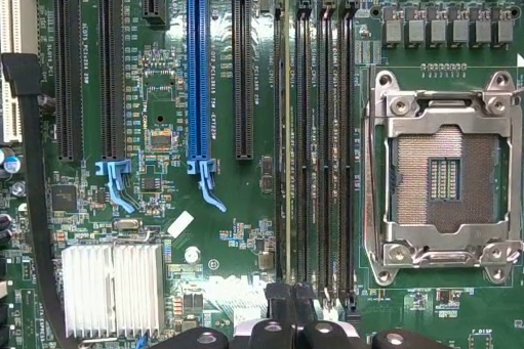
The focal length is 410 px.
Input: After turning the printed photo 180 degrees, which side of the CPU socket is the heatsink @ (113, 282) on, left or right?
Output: right
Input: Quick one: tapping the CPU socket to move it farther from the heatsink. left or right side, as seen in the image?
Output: left
